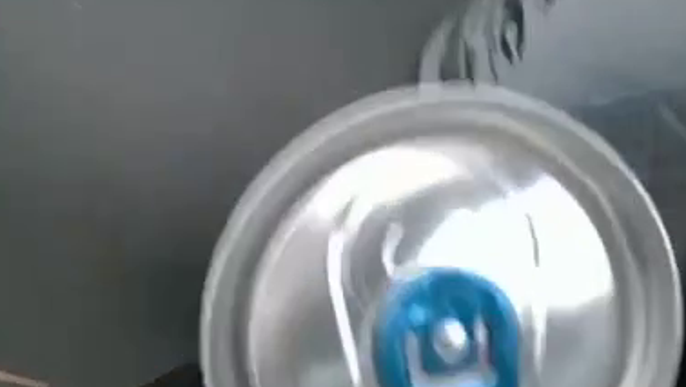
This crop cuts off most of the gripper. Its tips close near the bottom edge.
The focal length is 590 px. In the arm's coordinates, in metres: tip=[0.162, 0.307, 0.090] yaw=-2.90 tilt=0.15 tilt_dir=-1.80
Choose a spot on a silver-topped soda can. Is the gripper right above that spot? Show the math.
Silver-topped soda can: pixel (443, 322)
Spot straight below the gripper: (385, 378)
Error right in the image ~ 0.000 m
Error up in the image ~ 0.023 m
Image right, in the arm's axes = (cos(yaw), sin(yaw)) = (cos(-2.90), sin(-2.90)) = (-0.971, -0.239)
Image up, in the arm's axes = (-sin(yaw), cos(yaw)) = (0.239, -0.971)
Move = error right * image right + error up * image up = 0.000 * (-0.971, -0.239) + 0.023 * (0.239, -0.971) = (0.005, -0.022) m
Goal = tip + move = (0.162, 0.307) + (0.005, -0.022) = (0.167, 0.285) m
Distance to move = sqrt(0.005**2 + (-0.022)**2) = 0.023 m
Lined up (within 0.02 m)? 0.023 >= 0.02, so no
